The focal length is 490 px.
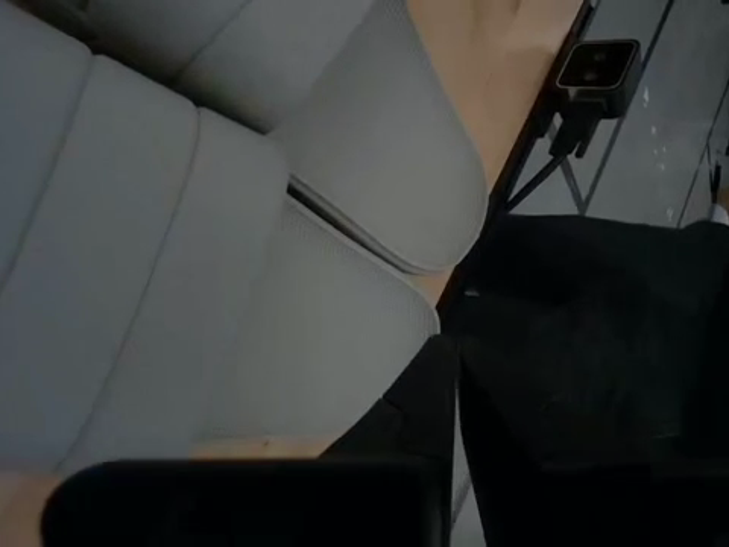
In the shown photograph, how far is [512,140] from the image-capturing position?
32.0cm

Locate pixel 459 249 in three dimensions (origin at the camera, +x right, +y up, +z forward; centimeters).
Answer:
(4.9, 1.2, 25.0)

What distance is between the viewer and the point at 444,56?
25.7cm

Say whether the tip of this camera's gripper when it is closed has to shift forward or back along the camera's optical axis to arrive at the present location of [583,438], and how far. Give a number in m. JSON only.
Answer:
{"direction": "back", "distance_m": 0.048}

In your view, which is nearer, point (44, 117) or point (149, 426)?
point (44, 117)

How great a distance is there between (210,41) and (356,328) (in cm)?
12.4

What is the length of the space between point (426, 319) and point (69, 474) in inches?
6.25

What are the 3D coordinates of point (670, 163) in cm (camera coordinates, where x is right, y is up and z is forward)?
(185.6, 66.9, 280.9)

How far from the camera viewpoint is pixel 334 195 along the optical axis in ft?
0.639

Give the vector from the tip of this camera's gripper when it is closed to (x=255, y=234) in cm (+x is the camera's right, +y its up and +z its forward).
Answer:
(-4.8, 3.0, 2.0)

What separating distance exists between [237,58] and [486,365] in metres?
0.095

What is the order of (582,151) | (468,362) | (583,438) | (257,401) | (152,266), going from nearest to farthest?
(583,438)
(468,362)
(152,266)
(257,401)
(582,151)

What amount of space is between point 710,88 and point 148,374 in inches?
149.21

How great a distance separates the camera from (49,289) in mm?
105

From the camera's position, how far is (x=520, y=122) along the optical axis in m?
0.323

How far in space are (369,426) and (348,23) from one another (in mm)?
112

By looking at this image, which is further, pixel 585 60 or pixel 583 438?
pixel 585 60

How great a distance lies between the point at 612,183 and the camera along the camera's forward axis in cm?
238.7

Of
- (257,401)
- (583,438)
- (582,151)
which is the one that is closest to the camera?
(583,438)

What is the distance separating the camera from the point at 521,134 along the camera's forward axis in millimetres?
324

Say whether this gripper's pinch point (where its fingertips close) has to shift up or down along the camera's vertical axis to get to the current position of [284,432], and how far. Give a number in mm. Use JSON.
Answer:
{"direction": "down", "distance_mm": 43}

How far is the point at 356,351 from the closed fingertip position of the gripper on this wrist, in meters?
0.109

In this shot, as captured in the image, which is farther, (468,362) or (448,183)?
(448,183)

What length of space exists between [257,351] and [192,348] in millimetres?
61

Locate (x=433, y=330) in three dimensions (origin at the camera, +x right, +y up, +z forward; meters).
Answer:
(0.035, -0.029, 0.246)

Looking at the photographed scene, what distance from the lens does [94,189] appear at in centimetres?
10.7

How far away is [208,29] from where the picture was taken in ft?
0.393
